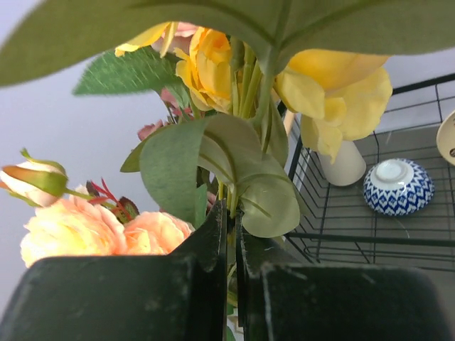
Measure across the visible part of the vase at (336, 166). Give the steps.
Real span ≈ 8.3 cm
Edges: (323, 173), (361, 156)
Span in pixels = sqrt((361 - 323)^2 + (173 - 156)^2) = 42 px
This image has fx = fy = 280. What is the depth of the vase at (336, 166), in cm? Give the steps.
Depth = focal length * real span / span in pixels = 280 * 8.3 / 42 = 55.3 cm
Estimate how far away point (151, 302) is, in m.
0.031
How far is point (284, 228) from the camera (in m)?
0.112
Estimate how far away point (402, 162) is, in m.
0.489
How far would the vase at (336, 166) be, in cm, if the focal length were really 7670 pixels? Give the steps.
Depth = focal length * real span / span in pixels = 7670 * 8.3 / 42 = 1515.7 cm
